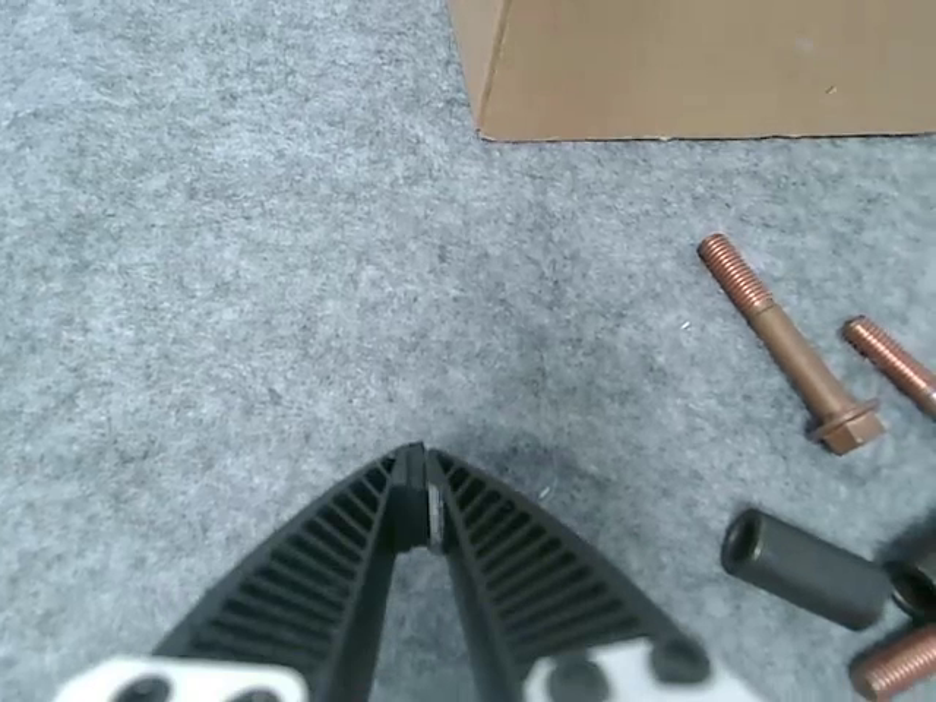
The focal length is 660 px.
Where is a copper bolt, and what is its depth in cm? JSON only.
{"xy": [904, 664], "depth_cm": 16.1}
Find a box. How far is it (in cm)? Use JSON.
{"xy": [557, 69], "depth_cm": 19.6}
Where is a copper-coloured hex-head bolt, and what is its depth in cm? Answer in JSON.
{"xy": [850, 423], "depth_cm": 18.0}
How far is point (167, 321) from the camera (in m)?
0.175
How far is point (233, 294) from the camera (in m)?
0.181
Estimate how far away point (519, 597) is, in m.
0.089
